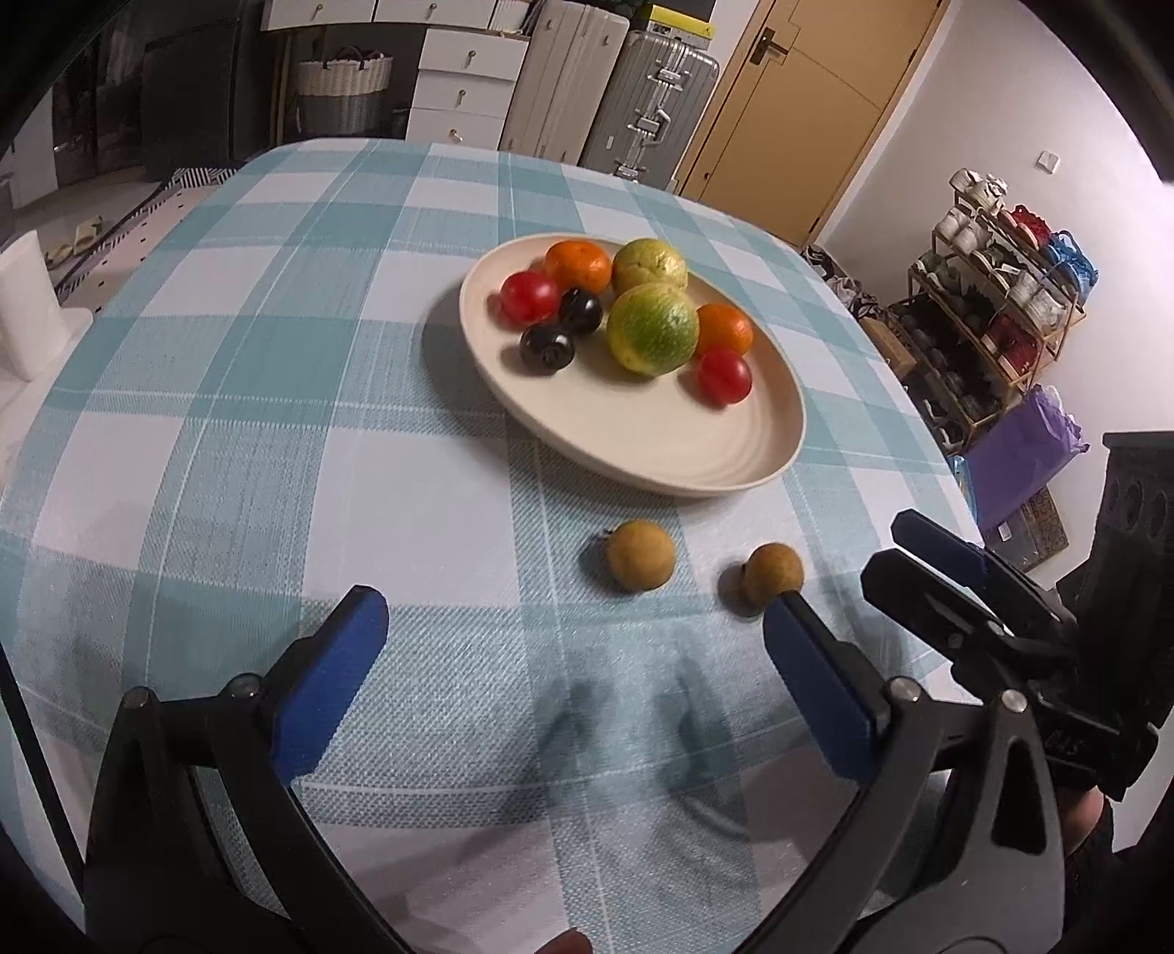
### Which has the narrower real-world width, the yellow fruit located at (642, 555) or the green fruit located at (654, 326)?
the yellow fruit

### Up or down: where is the green fruit located at (654, 326) in the image relative to the yellow fruit located at (642, 555)?
up

### Camera directions only: what left/right, up/down and forward/back move takes the green fruit located at (654, 326) to the plate located at (642, 432)?
left: 0.2 inches, down: 2.3 inches and forward: 0.4 inches

